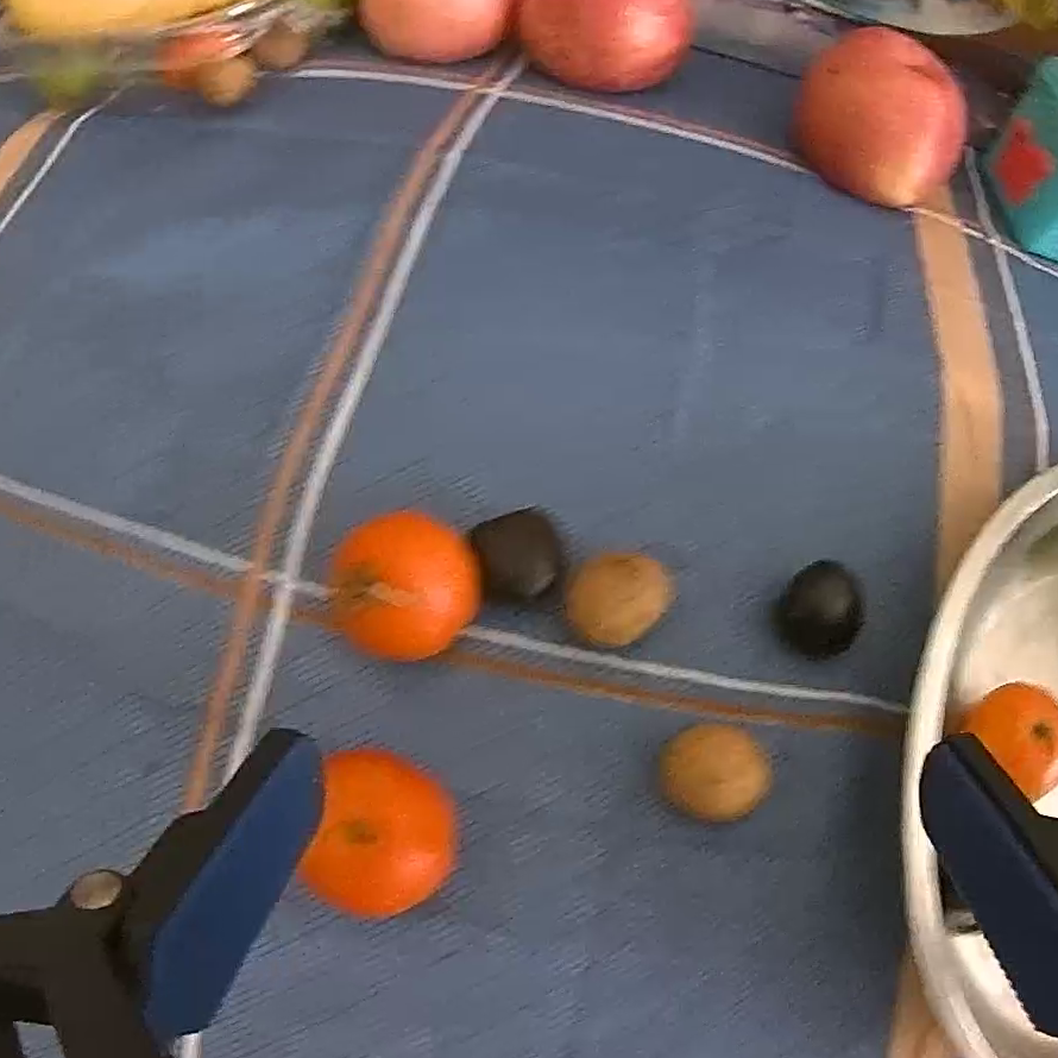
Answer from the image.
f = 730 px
I'm about to grab the brown fruit. How wide is it? Round it. Use a full sentence.
Answer:
To grasp the brown fruit, the gripper must open about 0.03 m.
Please give distance of the blue plaid desk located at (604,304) from the bowl located at (949,613). Round it. Use a full sentence.
Answer:
The blue plaid desk and the bowl are 0.15 m apart.
In this picture, how far from the camera is the bowl? Round it. Use a full sentence.
Answer:
From the lens, the bowl is about 0.18 m away.
Between the blue plaid desk and the brown fruit, what's closest to the camera? Use a full sentence.
Answer:
Out of the blue plaid desk and the brown fruit, closest to the camera is the brown fruit.
